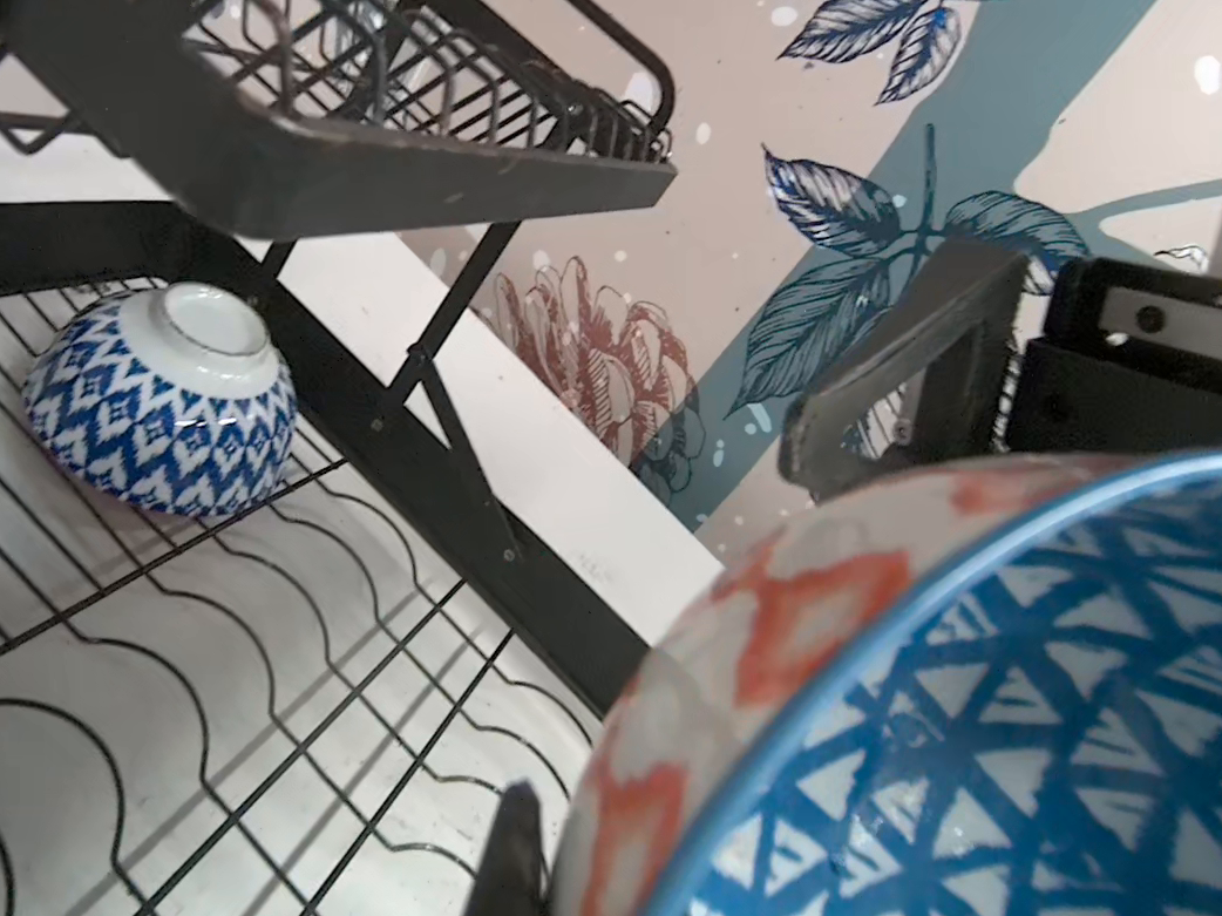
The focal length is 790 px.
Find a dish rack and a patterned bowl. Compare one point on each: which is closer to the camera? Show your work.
Dish rack: at (121, 760), depth ≈ 25.7 cm
Patterned bowl: at (161, 404), depth ≈ 32.2 cm
Compare the depths: 25.7 < 32.2
Closer: dish rack
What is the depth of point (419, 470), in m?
0.419
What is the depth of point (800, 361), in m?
0.694
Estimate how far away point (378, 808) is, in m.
0.296
